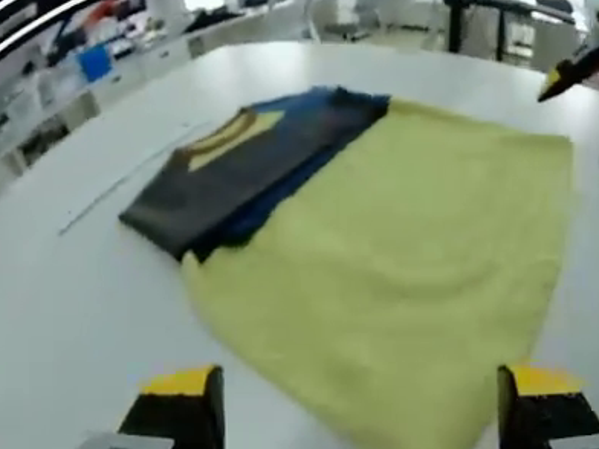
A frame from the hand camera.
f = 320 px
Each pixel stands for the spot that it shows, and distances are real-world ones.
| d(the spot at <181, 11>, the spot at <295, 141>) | 256.7 inches |
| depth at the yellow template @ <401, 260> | 8.3 inches |
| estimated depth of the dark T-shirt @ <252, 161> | 13.4 inches |
